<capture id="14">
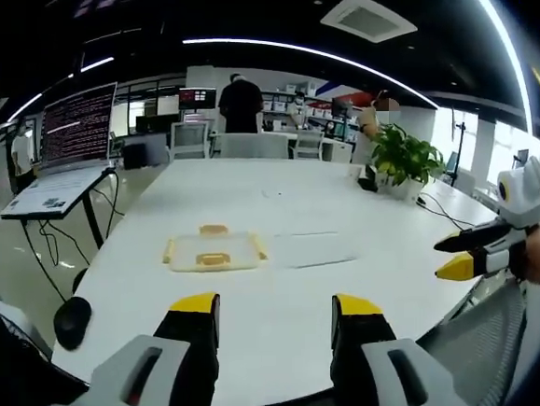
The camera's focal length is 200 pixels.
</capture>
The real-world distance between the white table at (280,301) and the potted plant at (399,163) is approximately 29.9 in.
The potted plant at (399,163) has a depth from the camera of 27.8 in.
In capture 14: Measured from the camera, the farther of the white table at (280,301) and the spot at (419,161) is the spot at (419,161).
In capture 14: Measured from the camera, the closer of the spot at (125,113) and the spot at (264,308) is the spot at (264,308).
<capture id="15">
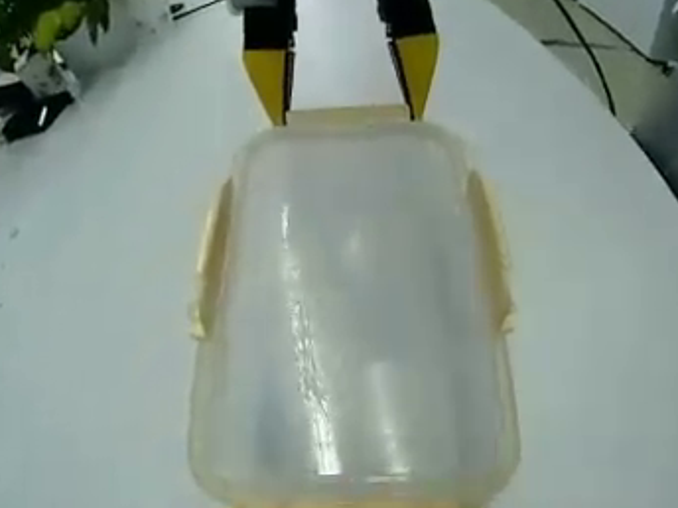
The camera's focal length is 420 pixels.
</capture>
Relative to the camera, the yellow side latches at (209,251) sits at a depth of 6.0 in.
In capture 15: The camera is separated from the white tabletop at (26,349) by 10.2 in.
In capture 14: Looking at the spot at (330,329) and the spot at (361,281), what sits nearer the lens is the spot at (330,329).
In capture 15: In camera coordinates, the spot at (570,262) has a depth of 9.2 in.
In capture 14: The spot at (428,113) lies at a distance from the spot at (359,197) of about 261.9 in.
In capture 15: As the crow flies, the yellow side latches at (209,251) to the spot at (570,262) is 8.2 in.
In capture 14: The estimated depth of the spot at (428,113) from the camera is 171.2 in.
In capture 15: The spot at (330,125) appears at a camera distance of 8.1 in.
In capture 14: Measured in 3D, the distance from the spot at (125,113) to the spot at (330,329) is 248.3 in.
